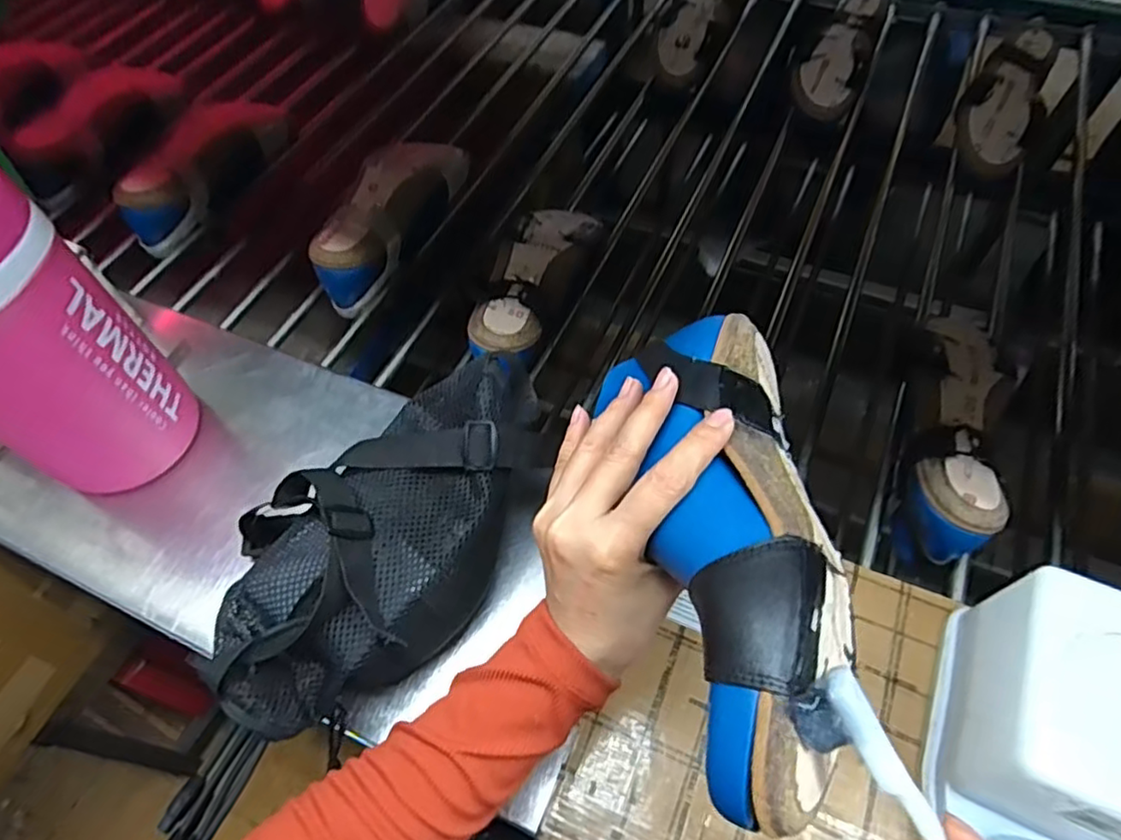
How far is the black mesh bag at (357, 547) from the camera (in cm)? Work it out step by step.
Endpoints: (201, 667), (557, 446)
True size ≈ 27.2 cm
Apparent size = √((557 − 201)² + (667 − 446)²) = 419 px
Focal length ≈ 650 px
Depth = focal length × true size / apparent size = 650 × 27.2 / 419 = 42.2 cm
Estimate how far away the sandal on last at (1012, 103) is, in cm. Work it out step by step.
Endpoints: (1041, 27), (971, 173)
True size ≈ 19.1 cm
Apparent size = √((1041 − 971)² + (173 − 27)²) = 162 px
Depth = focal length × true size / apparent size = 650 × 19.1 / 162 = 76.6 cm
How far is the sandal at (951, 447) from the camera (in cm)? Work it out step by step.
Endpoints: (978, 328), (938, 565)
True size ≈ 19.9 cm
Apparent size = √((978 − 938)² + (565 − 328)²) = 240 px
Depth = focal length × true size / apparent size = 650 × 19.9 / 240 = 53.9 cm
